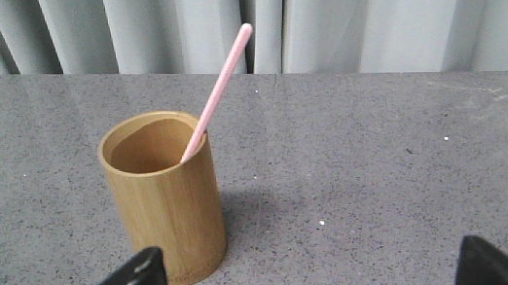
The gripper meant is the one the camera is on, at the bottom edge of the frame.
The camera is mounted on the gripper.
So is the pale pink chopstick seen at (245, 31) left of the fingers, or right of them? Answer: Left
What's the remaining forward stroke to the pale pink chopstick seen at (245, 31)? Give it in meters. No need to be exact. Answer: 0.23 m
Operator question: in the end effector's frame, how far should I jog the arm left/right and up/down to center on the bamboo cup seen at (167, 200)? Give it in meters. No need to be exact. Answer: 0.11 m to the left and 0.09 m down
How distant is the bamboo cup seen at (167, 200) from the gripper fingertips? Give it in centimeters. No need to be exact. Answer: 25 cm
